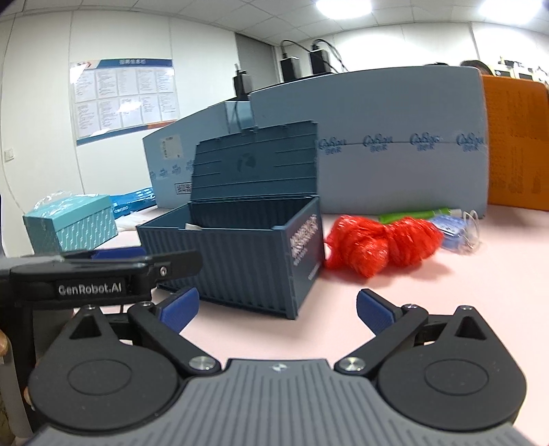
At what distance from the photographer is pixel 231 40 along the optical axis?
2855 millimetres

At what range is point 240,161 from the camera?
348 mm

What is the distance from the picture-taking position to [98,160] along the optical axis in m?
1.717

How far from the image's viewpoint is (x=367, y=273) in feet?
0.864

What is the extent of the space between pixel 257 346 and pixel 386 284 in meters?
0.154

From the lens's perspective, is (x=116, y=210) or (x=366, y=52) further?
(x=366, y=52)

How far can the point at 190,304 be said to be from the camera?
117mm

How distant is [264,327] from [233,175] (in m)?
0.212

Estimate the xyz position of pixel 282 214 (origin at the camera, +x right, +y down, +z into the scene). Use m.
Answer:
(0.007, -0.016, 0.320)

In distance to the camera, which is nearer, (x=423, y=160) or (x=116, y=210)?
(x=423, y=160)

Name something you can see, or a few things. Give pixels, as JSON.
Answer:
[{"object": "clear packet", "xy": [456, 229]}]

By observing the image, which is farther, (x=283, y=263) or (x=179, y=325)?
(x=283, y=263)

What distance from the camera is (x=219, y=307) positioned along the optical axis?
0.269 m

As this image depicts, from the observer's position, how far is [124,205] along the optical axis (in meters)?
0.875

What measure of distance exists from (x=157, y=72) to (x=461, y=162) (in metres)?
2.734

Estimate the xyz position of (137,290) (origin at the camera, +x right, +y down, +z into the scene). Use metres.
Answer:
(-0.075, 0.034, 0.120)

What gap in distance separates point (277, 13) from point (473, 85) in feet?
11.161

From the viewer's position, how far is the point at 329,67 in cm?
50.3
